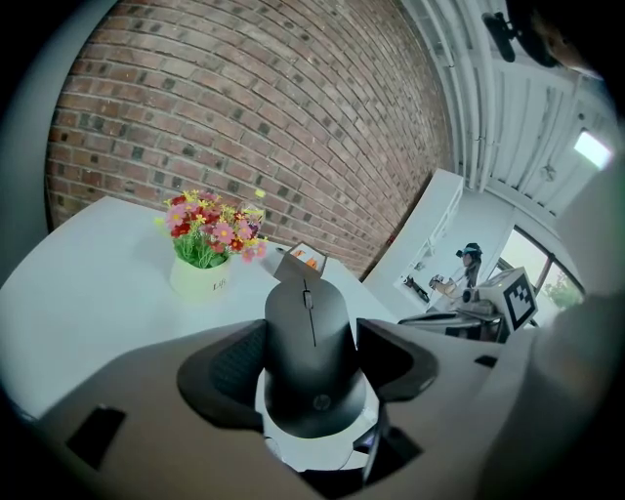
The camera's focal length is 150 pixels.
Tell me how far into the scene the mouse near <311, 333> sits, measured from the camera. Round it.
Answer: ~8 cm
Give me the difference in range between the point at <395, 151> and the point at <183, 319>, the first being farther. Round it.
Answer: ~59 cm
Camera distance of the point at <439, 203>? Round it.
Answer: ~103 cm
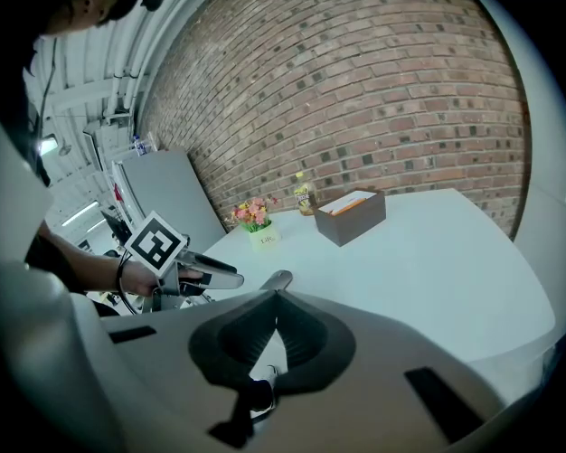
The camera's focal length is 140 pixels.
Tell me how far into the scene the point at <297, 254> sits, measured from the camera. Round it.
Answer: ~42 cm
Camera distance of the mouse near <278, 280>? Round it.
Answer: ~32 cm
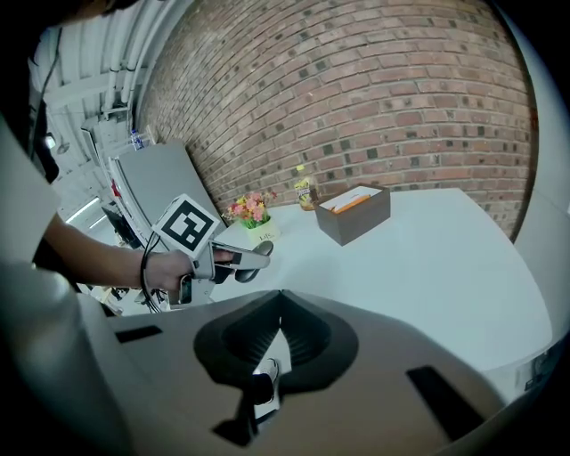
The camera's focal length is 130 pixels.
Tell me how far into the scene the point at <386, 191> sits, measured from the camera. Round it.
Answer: ~32 cm
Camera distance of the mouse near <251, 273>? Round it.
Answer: ~24 cm
